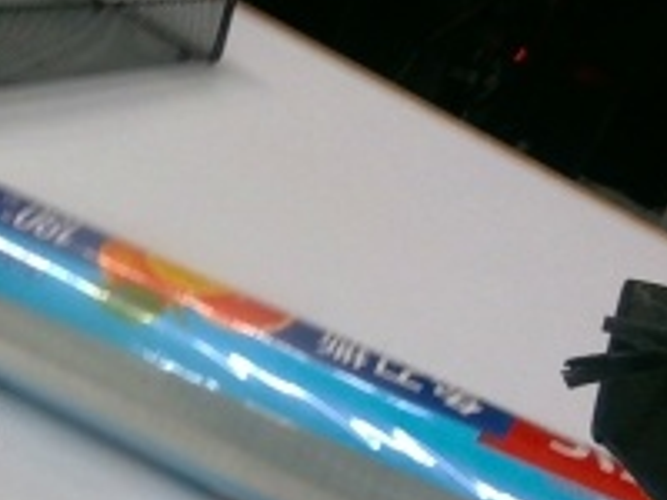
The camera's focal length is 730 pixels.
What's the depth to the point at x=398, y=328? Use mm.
338 mm.

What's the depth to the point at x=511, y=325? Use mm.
370 mm.

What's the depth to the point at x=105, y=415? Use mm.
210 mm.

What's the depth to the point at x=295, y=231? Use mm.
382 mm.

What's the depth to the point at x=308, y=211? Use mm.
405 mm.

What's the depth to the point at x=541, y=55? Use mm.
1993 mm.

